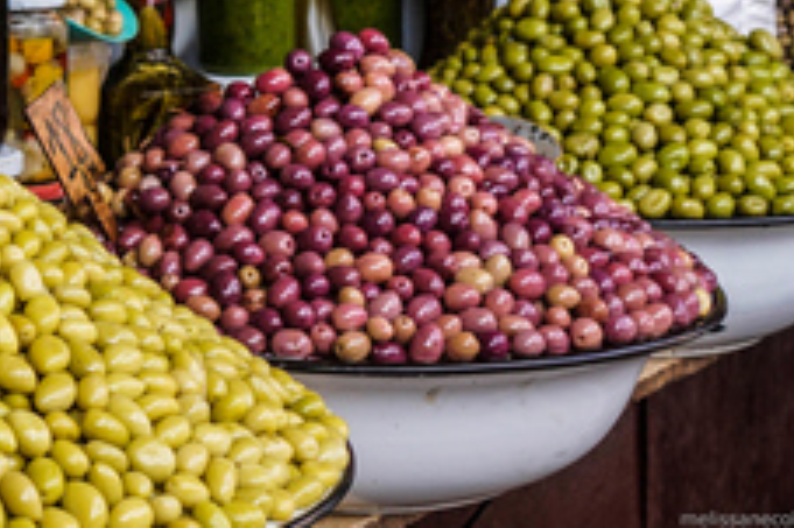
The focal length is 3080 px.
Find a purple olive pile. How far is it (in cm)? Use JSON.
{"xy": [386, 222], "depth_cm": 183.3}
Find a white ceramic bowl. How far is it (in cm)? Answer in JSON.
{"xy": [473, 421], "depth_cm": 176.9}
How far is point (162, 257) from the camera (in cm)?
185.9
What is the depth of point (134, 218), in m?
1.916
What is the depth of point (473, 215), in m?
1.853
